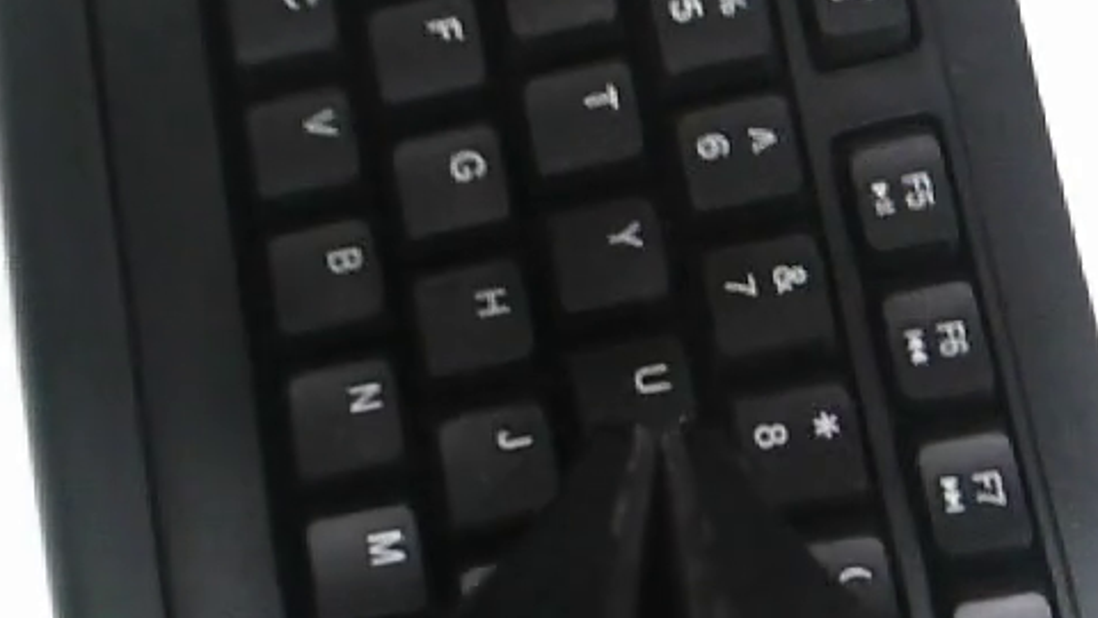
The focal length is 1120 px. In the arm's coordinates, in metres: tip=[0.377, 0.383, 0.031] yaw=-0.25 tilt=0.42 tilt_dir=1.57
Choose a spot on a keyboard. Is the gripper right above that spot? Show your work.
Keyboard: pixel (476, 104)
Spot straight below the gripper: (668, 526)
Error right in the image ≈ -0.028 m
Error up in the image ≈ 0.053 m
Image right, in the arm's axes = (cos(yaw), sin(yaw)) = (cos(-0.25), sin(-0.25)) = (0.969, -0.247)
Image up, in the arm's axes = (-sin(yaw), cos(yaw)) = (0.247, 0.969)
Move = error right * image right + error up * image up = -0.028 * (0.969, -0.247) + 0.053 * (0.247, 0.969) = (-0.014, 0.058) m
New position = tip + move = (0.377, 0.383) + (-0.014, 0.058) = (0.363, 0.441) m
Length of the move = sqrt((-0.014)^2 + 0.058^2) = 0.060 m
Lined up (within 0.02 m)? 0.060 >= 0.02, so no
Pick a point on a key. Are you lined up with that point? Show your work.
Key: pixel (346, 406)
Spot straight below the gripper: (668, 526)
Error right in the image ≈ -0.043 m
Error up in the image ≈ 0.013 m
Image right, in the arm's axes = (cos(yaw), sin(yaw)) = (cos(-0.25), sin(-0.25)) = (0.969, -0.247)
Image up, in the arm's axes = (-sin(yaw), cos(yaw)) = (0.247, 0.969)
Move = error right * image right + error up * image up = -0.043 * (0.969, -0.247) + 0.013 * (0.247, 0.969) = (-0.038, 0.023) m
New position = tip + move = (0.377, 0.383) + (-0.038, 0.023) = (0.339, 0.406) m
Length of the move = sqrt((-0.038)^2 + 0.023^2) = 0.044 m
Lined up (within 0.02 m)? 0.044 >= 0.02, so no
